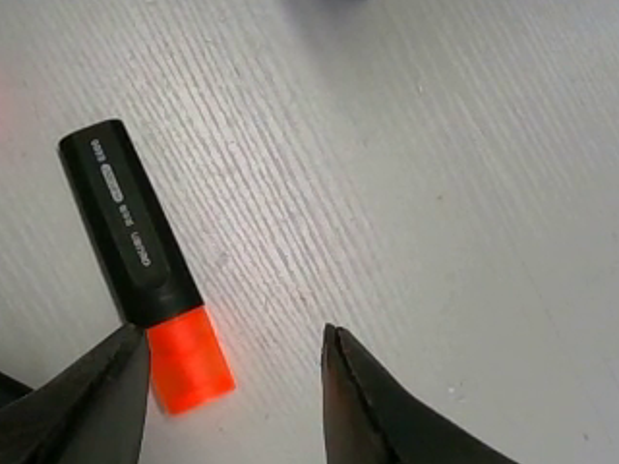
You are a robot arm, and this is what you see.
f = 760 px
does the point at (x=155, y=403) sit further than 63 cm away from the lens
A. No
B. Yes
A
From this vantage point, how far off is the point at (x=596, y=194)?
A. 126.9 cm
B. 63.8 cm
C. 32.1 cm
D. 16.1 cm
C
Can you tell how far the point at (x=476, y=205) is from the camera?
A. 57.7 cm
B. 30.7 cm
B
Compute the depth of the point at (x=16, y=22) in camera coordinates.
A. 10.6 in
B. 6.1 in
A
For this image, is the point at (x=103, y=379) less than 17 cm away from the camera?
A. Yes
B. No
A
